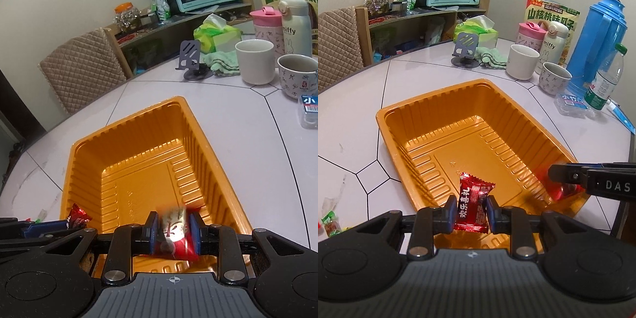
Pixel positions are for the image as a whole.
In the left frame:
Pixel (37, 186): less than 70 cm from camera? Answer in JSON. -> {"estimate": true}
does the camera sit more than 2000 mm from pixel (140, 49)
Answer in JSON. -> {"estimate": false}
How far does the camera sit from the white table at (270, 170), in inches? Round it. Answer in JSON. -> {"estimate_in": 10}
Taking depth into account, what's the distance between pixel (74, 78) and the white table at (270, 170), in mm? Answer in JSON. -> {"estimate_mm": 1154}
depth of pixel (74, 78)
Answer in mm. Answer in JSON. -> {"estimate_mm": 1064}
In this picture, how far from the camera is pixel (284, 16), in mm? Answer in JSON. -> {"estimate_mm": 283}
